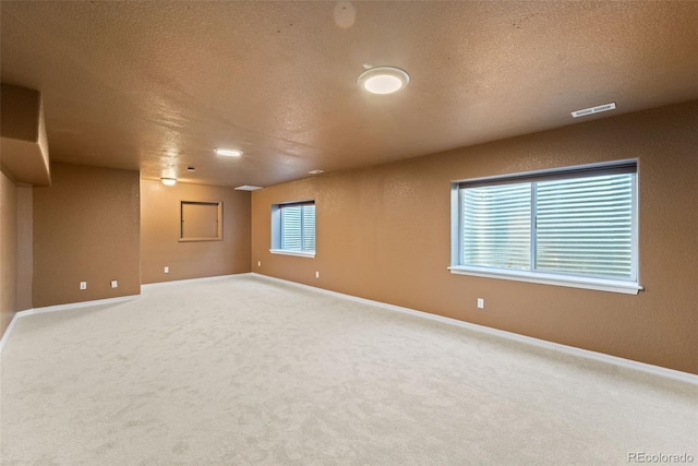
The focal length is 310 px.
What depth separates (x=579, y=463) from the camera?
161 centimetres

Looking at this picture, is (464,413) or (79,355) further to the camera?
(79,355)

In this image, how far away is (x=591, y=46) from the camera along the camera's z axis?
169 centimetres

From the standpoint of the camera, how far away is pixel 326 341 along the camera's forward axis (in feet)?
10.9

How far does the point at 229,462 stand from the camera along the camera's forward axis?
63.4 inches

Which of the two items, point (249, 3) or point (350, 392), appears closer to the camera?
point (249, 3)

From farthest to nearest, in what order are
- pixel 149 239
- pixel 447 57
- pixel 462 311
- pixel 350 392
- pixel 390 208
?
1. pixel 149 239
2. pixel 390 208
3. pixel 462 311
4. pixel 350 392
5. pixel 447 57

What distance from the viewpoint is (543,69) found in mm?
1923

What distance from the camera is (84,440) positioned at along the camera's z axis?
69.6 inches

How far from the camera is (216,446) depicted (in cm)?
172

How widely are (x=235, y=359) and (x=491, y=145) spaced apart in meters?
3.54

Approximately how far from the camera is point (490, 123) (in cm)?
289

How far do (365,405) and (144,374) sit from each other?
6.11 ft

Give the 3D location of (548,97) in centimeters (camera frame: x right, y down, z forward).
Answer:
(152, -103, 232)

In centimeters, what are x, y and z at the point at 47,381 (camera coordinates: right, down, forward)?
(-240, 118, 243)

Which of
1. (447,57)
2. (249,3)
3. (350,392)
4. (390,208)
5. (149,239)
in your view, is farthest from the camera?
(149,239)

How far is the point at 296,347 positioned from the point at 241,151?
250 cm

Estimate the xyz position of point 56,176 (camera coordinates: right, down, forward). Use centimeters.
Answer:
(-435, -84, 453)

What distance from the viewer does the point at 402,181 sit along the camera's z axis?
14.5ft

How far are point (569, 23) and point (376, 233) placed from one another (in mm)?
3490

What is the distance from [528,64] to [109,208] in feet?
19.5

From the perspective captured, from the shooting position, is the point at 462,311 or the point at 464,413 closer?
the point at 464,413

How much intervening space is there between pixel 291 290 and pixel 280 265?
110 cm
